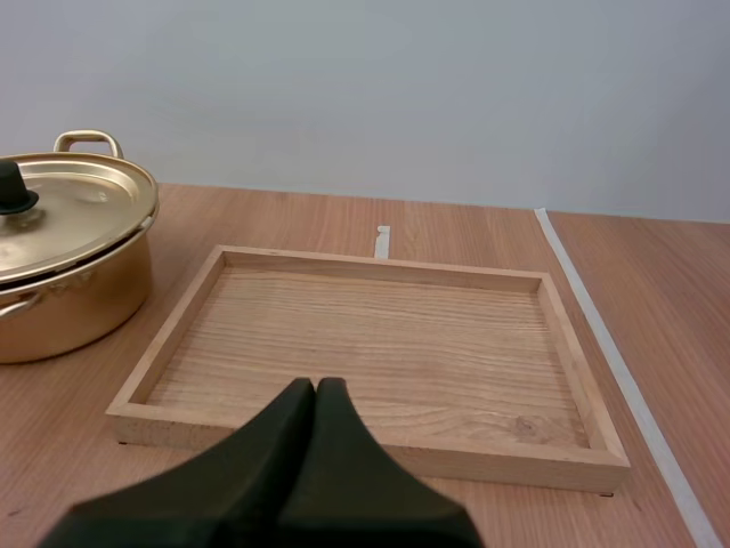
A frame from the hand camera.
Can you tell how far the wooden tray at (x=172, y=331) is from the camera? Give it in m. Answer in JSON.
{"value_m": 0.269}
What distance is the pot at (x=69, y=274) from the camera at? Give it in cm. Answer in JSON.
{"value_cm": 23.8}
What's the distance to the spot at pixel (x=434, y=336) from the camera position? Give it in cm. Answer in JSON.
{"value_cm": 29.7}
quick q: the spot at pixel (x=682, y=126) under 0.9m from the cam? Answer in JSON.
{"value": true}
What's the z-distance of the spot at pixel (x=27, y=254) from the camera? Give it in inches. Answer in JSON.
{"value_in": 9.6}
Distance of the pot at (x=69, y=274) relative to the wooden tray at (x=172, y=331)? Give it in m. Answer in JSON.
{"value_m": 0.063}
